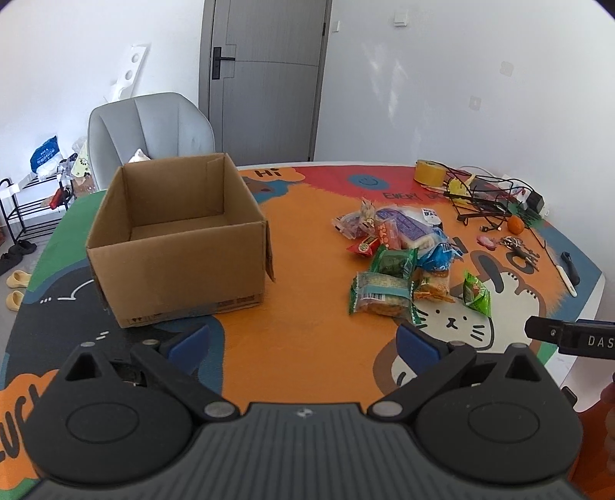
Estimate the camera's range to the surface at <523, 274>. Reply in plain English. From the lens, the surface at <523, 274> is about 383mm away.
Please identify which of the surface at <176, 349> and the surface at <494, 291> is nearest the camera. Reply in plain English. In the comparison between the surface at <176, 349> and the surface at <494, 291>, the closer to the camera is the surface at <176, 349>.
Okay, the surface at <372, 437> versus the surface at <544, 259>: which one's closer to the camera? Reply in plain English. For the surface at <372, 437> versus the surface at <544, 259>, closer to the camera is the surface at <372, 437>.
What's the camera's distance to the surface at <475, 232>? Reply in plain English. The camera depth at the surface at <475, 232> is 477mm.
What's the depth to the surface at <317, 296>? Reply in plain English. Measured from the camera, the surface at <317, 296> is 307mm away.
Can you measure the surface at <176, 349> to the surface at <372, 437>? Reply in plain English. In the real scene, the surface at <176, 349> and the surface at <372, 437> are separated by 80mm, point to point.
